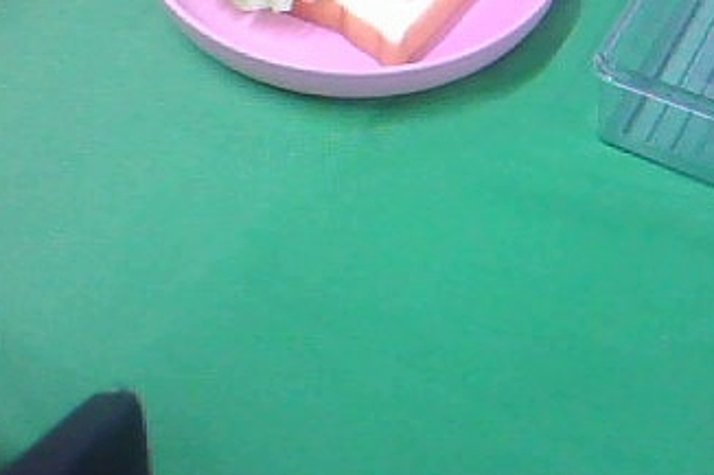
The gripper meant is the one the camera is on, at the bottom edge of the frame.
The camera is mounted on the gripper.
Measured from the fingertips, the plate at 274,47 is 39.0 cm away.
